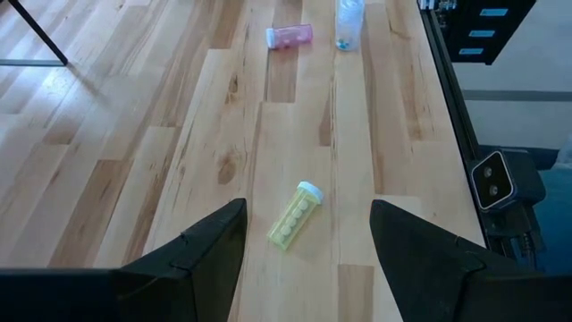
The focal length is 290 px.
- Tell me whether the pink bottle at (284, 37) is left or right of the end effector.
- That's left.
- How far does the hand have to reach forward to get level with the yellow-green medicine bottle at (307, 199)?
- Roughly 6.4 in ahead of the tips.
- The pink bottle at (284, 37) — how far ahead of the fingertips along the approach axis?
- Around 13.4 in to go.
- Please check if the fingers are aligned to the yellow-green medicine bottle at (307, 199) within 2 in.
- No.
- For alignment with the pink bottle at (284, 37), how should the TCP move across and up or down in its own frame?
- To center the pink bottle at (284, 37) on the tool axis, the gripper moves 0.6 in to the left and 3.3 in up.
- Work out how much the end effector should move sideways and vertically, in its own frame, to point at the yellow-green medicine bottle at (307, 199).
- Move 0.3 in to the right and 3.1 in down.
